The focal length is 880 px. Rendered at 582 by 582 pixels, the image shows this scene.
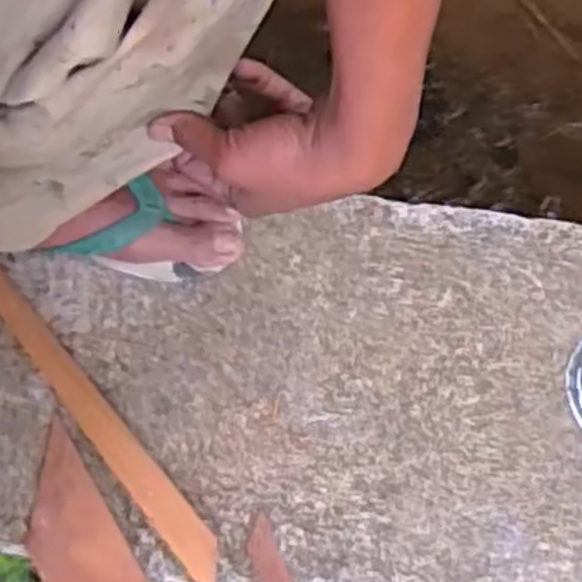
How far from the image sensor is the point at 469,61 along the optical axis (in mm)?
1480

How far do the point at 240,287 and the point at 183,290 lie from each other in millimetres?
42

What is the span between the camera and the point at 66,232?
60.7 cm

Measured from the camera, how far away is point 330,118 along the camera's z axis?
1.445 feet

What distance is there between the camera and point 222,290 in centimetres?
65.0

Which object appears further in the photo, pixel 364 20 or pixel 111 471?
pixel 111 471

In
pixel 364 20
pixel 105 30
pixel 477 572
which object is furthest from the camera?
pixel 477 572

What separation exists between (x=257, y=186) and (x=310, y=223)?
181 mm

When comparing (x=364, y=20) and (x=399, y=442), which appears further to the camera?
(x=399, y=442)

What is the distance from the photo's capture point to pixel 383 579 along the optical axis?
602 mm

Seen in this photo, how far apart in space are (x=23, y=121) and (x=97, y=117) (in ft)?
0.122

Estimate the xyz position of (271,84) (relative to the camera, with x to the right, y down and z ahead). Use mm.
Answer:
(-11, -124, 531)

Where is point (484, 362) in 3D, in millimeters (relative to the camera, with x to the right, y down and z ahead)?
(140, 52, 633)

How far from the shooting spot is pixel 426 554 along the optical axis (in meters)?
0.606

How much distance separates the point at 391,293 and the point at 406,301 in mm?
13

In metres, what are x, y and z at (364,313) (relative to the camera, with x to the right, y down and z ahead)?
(0.053, 0.016, 0.643)

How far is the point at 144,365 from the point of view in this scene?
640mm

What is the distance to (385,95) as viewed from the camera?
0.412 metres

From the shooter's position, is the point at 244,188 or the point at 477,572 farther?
the point at 477,572

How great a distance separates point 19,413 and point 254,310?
0.183 meters

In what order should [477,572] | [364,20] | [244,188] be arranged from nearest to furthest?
[364,20]
[244,188]
[477,572]

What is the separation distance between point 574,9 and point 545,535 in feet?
3.602

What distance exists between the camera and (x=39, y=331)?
2.122 ft
